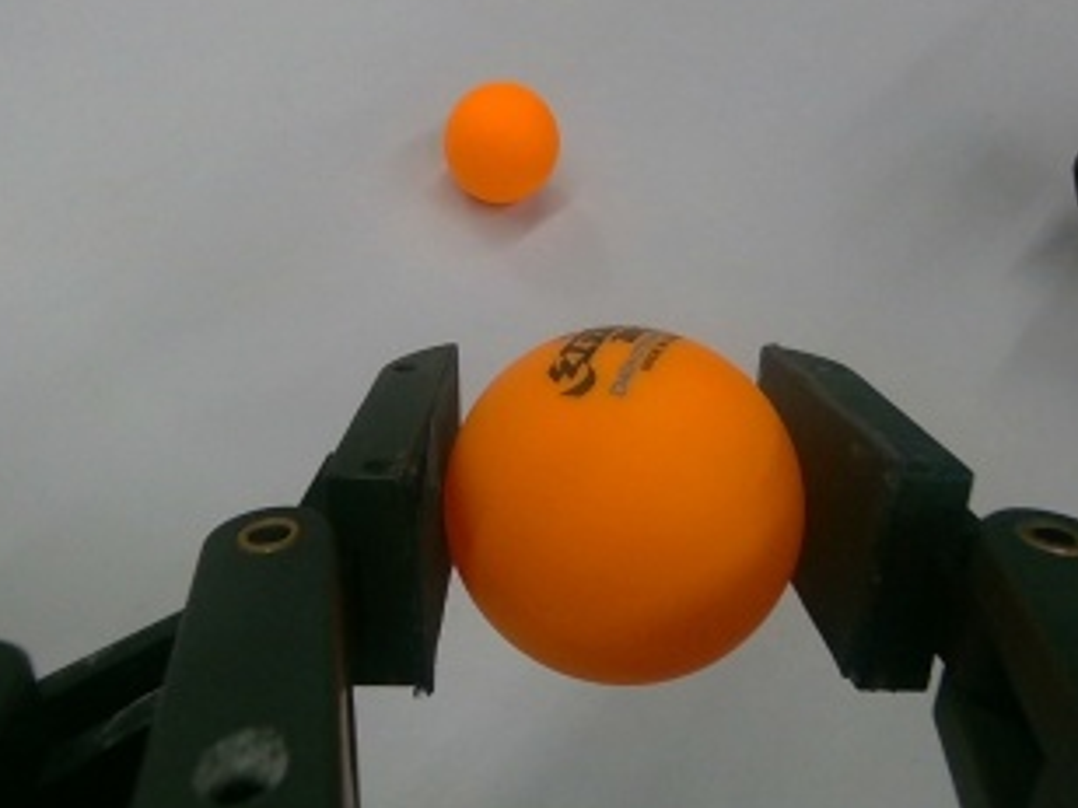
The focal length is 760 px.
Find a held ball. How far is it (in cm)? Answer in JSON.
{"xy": [624, 501], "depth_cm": 7.7}
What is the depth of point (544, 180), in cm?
26.2
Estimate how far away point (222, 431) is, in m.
0.221
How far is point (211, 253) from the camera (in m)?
0.250
